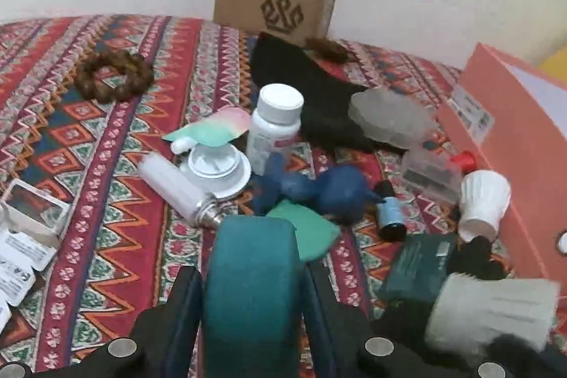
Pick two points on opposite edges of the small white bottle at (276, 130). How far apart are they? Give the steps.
True size: about 4.0 cm
Endpoints: (250, 125), (296, 134)
Size in the image = sqrt((296 - 250)^2 + (134 - 125)^2) = 47 px
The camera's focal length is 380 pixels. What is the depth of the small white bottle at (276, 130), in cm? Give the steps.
Depth = focal length * true size / size in the image = 380 * 4.0 / 47 = 32.3 cm
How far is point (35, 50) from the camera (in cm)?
45.0
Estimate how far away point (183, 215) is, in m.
0.292
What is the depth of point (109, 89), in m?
0.379
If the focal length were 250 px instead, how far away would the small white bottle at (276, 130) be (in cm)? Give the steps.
Depth = focal length * true size / size in the image = 250 * 4.0 / 47 = 21.3 cm
